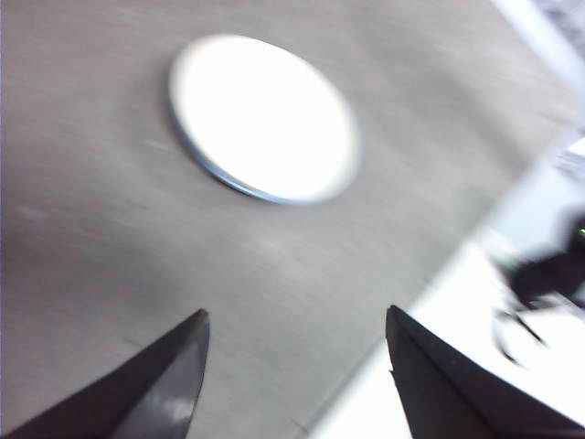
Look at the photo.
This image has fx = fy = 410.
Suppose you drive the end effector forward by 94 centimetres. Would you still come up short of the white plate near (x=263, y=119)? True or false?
False
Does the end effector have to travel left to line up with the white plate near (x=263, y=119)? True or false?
True
